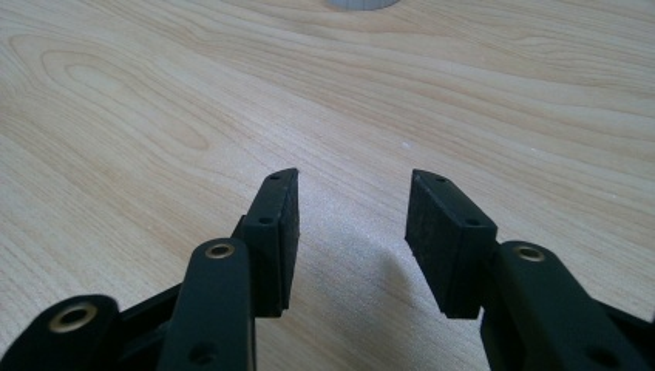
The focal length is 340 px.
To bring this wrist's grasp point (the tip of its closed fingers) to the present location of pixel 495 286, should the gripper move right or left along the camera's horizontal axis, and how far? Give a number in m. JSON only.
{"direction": "right", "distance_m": 0.026}

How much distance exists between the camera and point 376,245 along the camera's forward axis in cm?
12.1

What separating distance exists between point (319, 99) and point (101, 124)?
0.335ft

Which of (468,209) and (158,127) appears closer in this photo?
(468,209)

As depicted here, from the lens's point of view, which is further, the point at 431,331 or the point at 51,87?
the point at 51,87

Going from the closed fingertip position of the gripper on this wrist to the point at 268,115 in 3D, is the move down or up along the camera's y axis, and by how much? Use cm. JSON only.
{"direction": "up", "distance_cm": 4.1}

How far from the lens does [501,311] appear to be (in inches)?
2.63

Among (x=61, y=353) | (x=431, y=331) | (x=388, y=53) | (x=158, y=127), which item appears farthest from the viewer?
(x=388, y=53)

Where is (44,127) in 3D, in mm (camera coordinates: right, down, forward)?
(-130, -27, 154)

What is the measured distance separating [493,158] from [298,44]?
0.12 m

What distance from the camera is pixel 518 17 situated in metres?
0.20

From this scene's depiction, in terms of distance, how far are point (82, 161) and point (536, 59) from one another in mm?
227

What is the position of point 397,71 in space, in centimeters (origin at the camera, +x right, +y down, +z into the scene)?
(3.7, -5.9, 17.2)

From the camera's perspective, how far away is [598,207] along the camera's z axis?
0.421 feet

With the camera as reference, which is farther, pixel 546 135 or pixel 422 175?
pixel 546 135

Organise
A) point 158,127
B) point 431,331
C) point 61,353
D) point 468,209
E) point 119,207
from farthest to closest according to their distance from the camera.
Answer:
point 158,127 → point 119,207 → point 431,331 → point 468,209 → point 61,353

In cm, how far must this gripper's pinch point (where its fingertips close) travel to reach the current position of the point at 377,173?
3.1

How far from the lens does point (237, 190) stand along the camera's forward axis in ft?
0.44

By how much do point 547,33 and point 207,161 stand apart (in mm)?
199

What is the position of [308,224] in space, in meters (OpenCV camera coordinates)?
(-0.007, 0.014, 0.125)

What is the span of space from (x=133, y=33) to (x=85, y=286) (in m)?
0.15

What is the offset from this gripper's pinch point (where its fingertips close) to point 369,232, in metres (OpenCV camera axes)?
(0.007, 0.009, 0.011)

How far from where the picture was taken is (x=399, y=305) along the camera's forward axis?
109mm

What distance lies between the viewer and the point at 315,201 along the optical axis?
13.1 cm

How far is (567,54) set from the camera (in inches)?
7.07

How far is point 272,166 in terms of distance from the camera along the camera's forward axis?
14.1cm

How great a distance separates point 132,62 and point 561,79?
0.22m
